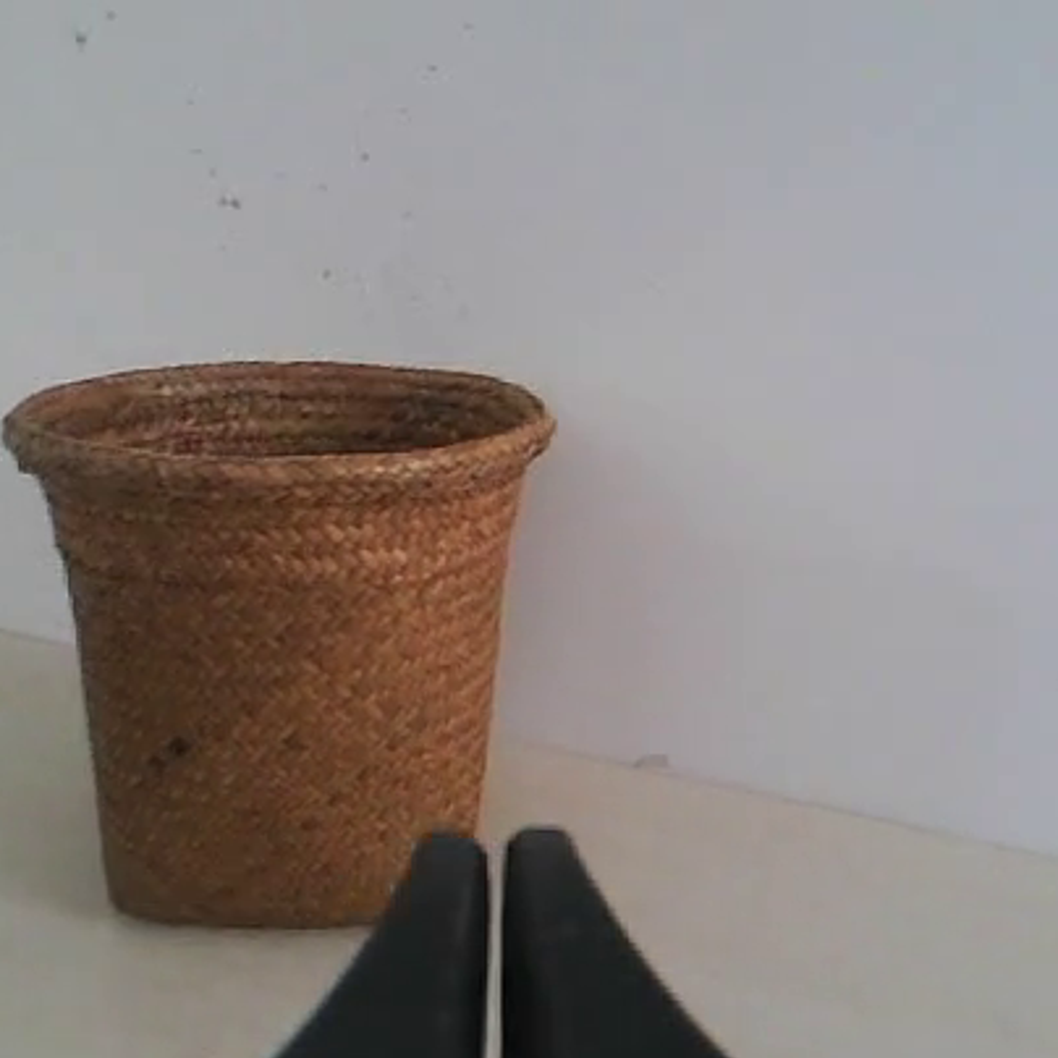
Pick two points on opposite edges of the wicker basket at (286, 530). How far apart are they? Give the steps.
Physical size ≈ 30.8 cm
Opposite edges: (277, 365), (277, 925)
Apparent size = 925 − 365 = 560 px
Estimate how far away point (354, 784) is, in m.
0.586
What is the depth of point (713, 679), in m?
0.736
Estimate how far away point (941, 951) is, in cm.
60.4
